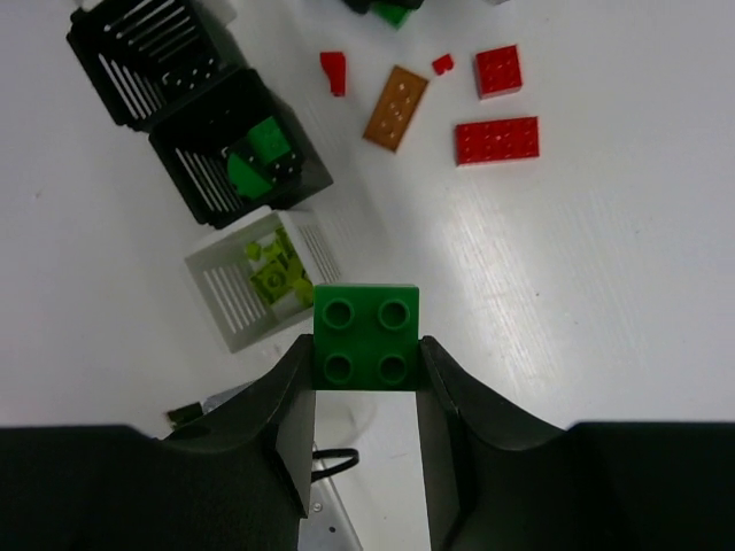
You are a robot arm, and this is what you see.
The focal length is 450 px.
Q1. Is it accurate to tell a viewer of this photo that the red square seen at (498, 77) sits on the right side of the green square brick seen at (365, 324)?
[A] no
[B] yes
A1. [B]

Q2. If I crop a thin strip at a time from the right side, which of the red square or the green square brick seen at (365, 324) stays in the picture longer?
[A] the green square brick
[B] the red square
A2. [A]

Q3. Rejecting the object shown lower in the frame, which of the green square brick seen at (365, 324) or the red square would be chosen?
[A] the red square
[B] the green square brick
A3. [A]

